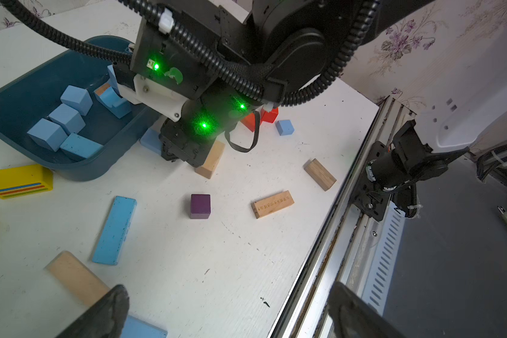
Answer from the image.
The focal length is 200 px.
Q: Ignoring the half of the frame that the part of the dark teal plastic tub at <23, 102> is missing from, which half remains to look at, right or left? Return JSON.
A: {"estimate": "left"}
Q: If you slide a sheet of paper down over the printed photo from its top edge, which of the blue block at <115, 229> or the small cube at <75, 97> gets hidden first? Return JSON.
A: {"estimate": "the small cube"}
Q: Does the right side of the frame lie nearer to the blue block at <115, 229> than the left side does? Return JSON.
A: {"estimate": "no"}
